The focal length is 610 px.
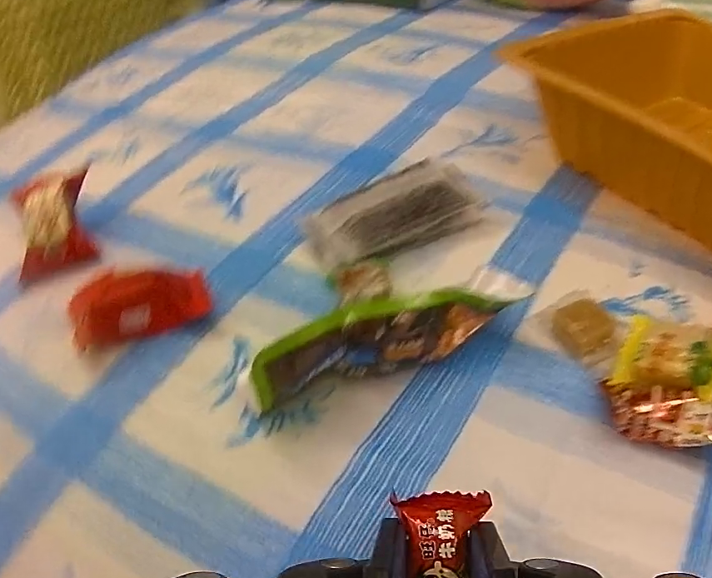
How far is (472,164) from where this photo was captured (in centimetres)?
35.5

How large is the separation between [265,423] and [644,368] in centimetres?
14.1

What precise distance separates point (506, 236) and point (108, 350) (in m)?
0.195

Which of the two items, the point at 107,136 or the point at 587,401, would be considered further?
the point at 107,136

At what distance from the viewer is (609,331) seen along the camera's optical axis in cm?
23.2

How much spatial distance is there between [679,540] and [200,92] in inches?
17.68

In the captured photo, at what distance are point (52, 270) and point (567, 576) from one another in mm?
303

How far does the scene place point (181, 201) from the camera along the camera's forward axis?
350mm

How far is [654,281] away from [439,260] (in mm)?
102

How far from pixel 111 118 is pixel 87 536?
14.17 inches

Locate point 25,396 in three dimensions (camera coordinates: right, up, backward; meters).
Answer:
(-0.148, -0.042, -0.247)

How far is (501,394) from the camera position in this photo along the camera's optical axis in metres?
0.227

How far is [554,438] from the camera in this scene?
8.22 inches

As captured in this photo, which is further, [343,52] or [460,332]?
[343,52]

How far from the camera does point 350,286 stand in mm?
259

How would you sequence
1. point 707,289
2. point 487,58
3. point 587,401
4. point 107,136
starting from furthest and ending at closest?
point 487,58 > point 107,136 > point 707,289 > point 587,401

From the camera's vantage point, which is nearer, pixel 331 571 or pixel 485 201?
pixel 331 571

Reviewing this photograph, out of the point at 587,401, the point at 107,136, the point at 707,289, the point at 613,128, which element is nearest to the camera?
the point at 587,401

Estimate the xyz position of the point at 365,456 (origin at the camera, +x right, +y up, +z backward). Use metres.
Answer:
(0.003, -0.058, -0.210)

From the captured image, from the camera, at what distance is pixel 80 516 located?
0.656 feet

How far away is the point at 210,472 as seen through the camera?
8.31 inches

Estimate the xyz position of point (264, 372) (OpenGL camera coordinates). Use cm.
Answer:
(-3.0, -2.7, -20.1)

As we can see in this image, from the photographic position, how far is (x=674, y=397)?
0.640ft
